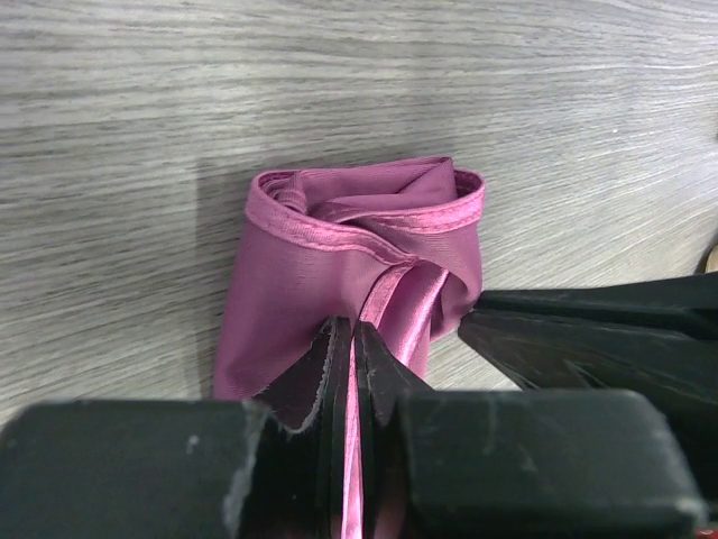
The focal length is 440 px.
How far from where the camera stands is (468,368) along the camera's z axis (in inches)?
9.21

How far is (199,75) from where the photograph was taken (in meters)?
0.104

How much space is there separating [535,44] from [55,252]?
0.180 meters

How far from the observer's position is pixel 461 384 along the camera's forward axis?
0.773 ft

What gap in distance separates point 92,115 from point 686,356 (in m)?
0.151

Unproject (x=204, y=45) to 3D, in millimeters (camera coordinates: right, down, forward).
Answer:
(-36, -53, 102)

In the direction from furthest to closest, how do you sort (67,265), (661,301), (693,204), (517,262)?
(693,204)
(517,262)
(661,301)
(67,265)

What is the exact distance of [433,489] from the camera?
0.032 meters

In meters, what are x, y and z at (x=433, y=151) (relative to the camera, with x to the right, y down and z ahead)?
(0.027, -0.044, 0.160)

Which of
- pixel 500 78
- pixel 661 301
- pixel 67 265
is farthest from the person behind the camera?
pixel 500 78

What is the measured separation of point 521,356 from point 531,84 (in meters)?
0.114

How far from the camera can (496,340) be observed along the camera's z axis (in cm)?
14.3

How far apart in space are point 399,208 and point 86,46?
84mm

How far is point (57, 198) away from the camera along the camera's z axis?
95 millimetres

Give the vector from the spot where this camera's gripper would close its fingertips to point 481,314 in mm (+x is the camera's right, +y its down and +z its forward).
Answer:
(45, -4, 1)

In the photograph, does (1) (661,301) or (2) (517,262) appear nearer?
(1) (661,301)

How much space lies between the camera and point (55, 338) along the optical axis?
0.105m

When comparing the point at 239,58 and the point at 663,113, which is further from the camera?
the point at 663,113

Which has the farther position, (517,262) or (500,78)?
(517,262)

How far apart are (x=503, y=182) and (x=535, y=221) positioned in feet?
0.135

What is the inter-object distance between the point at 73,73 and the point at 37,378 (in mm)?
71

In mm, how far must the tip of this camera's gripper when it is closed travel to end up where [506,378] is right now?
158

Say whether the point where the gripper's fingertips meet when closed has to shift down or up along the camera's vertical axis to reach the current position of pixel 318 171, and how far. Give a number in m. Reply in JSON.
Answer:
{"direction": "up", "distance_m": 0.047}

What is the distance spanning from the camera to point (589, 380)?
12.2 cm

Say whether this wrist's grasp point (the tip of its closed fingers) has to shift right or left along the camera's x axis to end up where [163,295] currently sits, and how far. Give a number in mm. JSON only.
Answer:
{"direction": "left", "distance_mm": 49}

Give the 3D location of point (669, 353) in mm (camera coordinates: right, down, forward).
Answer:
(79, 21, 112)

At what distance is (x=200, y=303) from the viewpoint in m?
0.125
